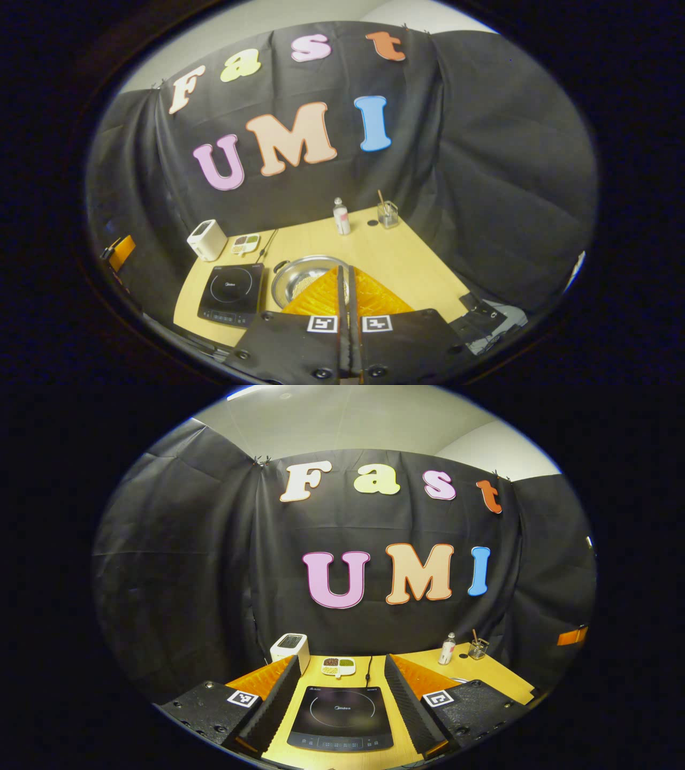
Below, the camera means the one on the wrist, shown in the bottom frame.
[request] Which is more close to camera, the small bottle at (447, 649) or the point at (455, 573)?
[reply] The small bottle at (447, 649)
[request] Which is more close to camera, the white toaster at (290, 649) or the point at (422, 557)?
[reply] The white toaster at (290, 649)
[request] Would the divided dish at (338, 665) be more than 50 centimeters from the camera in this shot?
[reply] Yes
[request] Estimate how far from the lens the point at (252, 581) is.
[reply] Approx. 78.0 centimeters
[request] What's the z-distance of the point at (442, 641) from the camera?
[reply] Approx. 75.8 centimeters
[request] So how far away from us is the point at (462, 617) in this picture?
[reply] Approx. 73.8 centimeters
